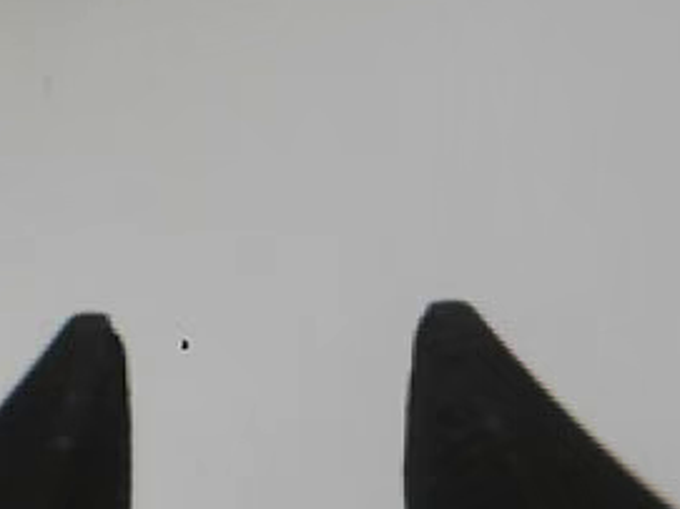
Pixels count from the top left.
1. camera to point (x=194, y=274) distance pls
Looking through the camera, point (x=194, y=274) is about 38.6 cm away.
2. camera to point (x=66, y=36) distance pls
Looking through the camera, point (x=66, y=36) is about 44.2 cm away.
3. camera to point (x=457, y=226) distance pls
Looking through the camera, point (x=457, y=226) is about 39.4 cm away.
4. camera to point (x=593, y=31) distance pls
Looking through the camera, point (x=593, y=31) is about 43.6 cm away.
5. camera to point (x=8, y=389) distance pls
Looking through the camera, point (x=8, y=389) is about 36.7 cm away.
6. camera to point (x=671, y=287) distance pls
Looking through the camera, point (x=671, y=287) is about 38.1 cm away.
